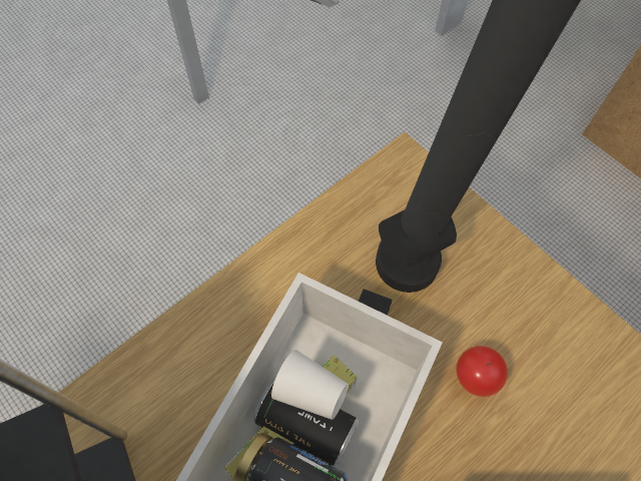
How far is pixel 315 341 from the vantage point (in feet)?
2.754

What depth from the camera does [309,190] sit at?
1.984m

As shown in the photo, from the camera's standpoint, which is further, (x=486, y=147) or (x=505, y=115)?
(x=486, y=147)

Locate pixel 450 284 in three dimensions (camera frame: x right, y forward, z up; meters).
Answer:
(0.195, 0.885, -0.065)

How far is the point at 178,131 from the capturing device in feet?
6.857

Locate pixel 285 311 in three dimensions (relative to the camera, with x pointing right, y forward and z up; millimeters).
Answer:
(-44, 743, -89)

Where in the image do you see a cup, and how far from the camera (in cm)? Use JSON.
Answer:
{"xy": [308, 386], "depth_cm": 68.8}

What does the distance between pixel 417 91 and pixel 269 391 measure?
1.675m

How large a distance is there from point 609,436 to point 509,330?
0.609ft

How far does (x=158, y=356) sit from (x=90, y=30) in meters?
1.898

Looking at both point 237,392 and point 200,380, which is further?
point 200,380

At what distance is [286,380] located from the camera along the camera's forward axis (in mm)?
692

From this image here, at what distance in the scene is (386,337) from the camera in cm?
77.2

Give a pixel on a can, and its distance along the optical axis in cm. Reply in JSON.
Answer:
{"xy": [306, 427], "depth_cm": 72.4}

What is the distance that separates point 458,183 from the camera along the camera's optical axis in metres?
0.617

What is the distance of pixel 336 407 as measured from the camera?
0.692 metres

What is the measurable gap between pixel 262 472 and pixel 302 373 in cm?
11.7

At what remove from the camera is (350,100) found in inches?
85.07

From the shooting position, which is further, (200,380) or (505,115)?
(200,380)
